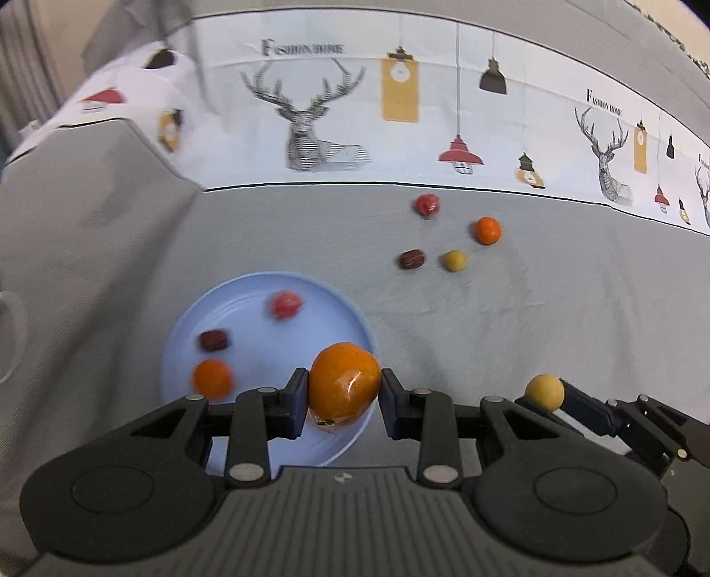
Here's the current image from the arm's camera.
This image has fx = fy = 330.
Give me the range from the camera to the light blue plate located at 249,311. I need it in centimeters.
32.6 centimeters.
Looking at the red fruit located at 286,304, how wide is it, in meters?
0.032 meters.
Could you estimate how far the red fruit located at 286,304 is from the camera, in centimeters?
31.2 centimeters.
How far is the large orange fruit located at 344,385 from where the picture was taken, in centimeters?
13.1 centimeters.
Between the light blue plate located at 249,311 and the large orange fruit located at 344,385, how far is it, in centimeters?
22.0 centimeters.
